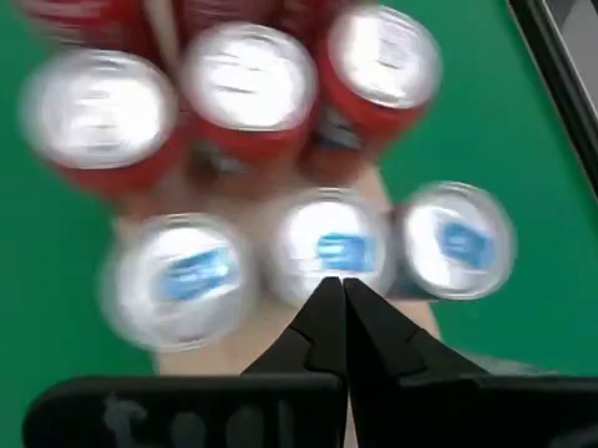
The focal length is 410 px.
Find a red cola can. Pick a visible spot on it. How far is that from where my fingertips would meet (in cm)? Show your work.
Where the fingertips would meet: at (343, 296), depth ≈ 10.9 cm
Red cola can: at (378, 54), depth ≈ 19.3 cm
Ahead = object depth - fingertip depth = 19.3 - 10.9 = 8.4 cm
Right of the fingertips ≈ 2.5 cm
Down from the fingertips ≈ -10.2 cm
Distance = sqrt(ahead^2 + right^2 + down^2) = sqrt(8.4^2 + 2.5^2 + (-10.2)^2) = 13.4 cm
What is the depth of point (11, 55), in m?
0.323
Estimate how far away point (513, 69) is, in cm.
43.1
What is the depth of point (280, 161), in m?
0.211
